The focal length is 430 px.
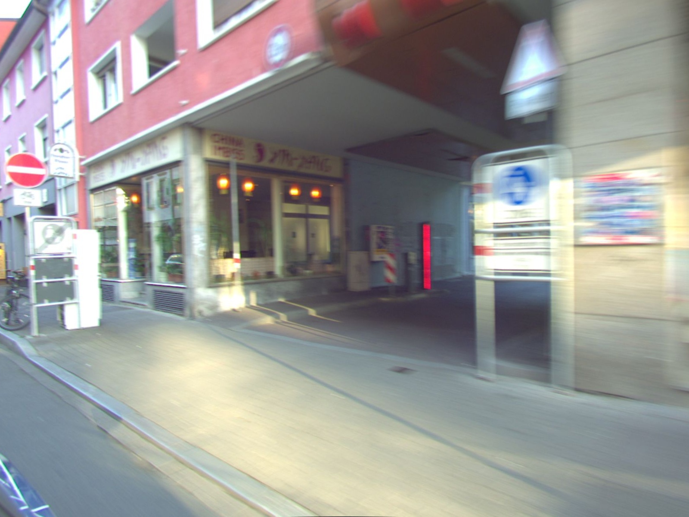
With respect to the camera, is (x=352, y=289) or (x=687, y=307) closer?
(x=687, y=307)

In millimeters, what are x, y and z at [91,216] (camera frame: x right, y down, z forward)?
(-7428, -1194, 12637)

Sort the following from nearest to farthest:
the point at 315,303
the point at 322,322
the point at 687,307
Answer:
the point at 687,307 → the point at 322,322 → the point at 315,303

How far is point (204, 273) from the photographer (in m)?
8.79

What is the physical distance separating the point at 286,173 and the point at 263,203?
25.8 ft

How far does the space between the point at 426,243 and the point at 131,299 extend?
9.39 m

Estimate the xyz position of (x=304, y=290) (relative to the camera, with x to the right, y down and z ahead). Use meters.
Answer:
(-1.00, 0.78, 10.83)

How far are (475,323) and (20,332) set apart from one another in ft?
26.9

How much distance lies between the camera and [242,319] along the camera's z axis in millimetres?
8345

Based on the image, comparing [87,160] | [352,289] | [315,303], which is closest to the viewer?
[315,303]

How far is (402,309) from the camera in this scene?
9.59 metres

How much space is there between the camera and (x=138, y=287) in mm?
11566

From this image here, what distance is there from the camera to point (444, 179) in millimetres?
15971

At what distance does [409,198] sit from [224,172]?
663cm

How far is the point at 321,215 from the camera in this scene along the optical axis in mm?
19175

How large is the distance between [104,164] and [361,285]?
7773 mm

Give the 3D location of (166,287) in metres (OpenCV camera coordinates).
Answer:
(-3.93, 0.62, 9.50)

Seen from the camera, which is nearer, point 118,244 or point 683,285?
point 683,285

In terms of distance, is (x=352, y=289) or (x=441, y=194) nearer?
(x=352, y=289)

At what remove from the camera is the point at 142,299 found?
37.3 feet

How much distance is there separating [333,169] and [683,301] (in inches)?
362

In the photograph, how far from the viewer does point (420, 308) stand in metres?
9.75

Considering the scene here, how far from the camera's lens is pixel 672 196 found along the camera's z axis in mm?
3335
